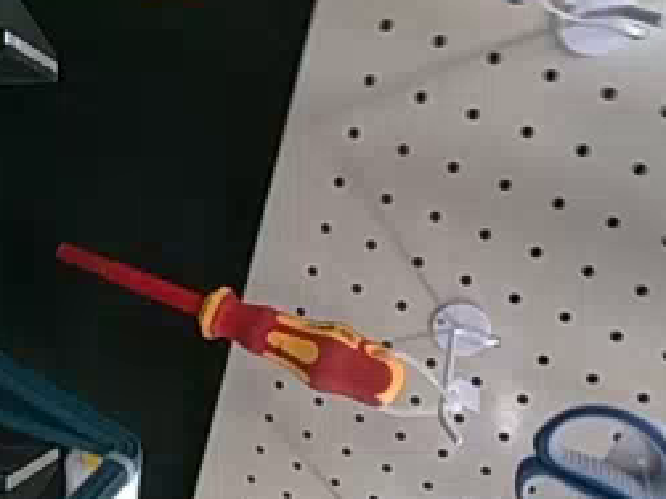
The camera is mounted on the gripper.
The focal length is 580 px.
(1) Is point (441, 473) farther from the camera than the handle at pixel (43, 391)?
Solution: yes
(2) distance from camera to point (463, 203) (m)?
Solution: 0.327 metres or so.
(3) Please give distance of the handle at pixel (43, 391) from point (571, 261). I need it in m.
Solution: I'd say 0.291 metres.
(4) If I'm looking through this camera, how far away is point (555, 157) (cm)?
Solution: Close to 30.6 centimetres.
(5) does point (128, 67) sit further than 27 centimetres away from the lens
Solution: yes
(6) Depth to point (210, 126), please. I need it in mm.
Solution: The camera is 376 millimetres from point (210, 126).
